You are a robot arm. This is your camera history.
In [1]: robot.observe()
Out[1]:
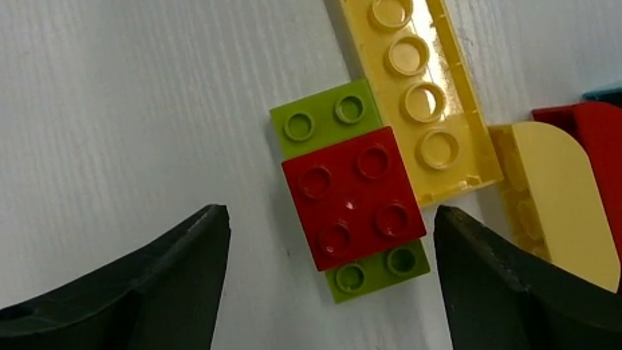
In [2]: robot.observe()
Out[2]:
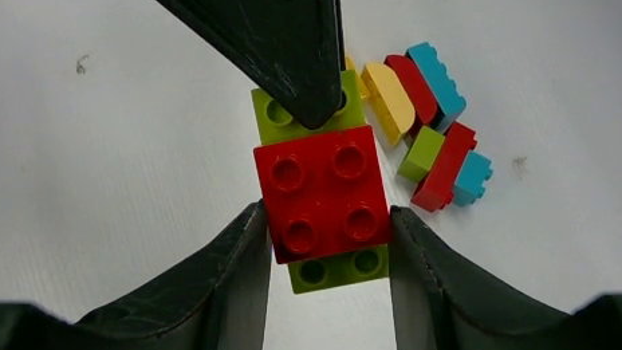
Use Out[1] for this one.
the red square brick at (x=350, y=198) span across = 0.030m
